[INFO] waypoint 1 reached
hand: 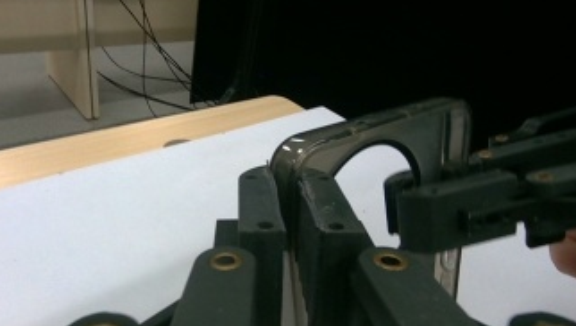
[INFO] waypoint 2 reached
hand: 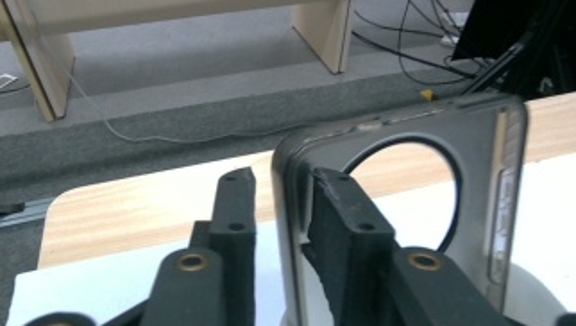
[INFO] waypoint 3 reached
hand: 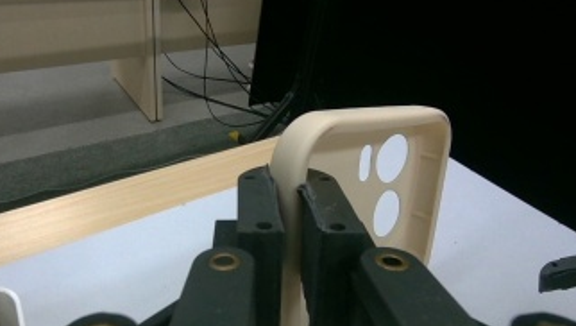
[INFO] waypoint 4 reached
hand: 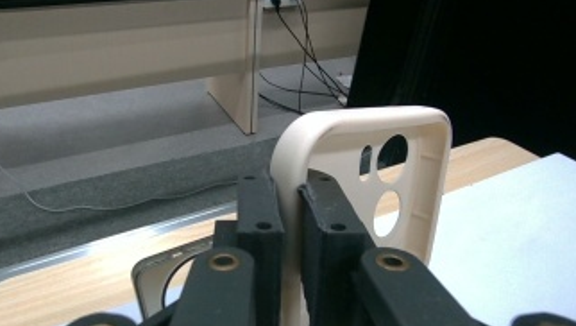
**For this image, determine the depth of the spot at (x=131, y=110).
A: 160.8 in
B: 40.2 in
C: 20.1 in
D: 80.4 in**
D

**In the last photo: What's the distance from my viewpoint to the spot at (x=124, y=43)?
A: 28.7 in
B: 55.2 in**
B

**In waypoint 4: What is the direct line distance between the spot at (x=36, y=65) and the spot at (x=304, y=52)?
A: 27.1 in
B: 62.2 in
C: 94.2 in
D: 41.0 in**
D

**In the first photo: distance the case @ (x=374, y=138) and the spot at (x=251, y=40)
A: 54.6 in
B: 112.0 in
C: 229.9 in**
A

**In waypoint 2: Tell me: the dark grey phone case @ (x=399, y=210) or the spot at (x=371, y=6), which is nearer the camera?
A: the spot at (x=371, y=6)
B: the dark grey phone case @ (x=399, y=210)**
B

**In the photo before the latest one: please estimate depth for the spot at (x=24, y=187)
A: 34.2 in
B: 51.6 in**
B

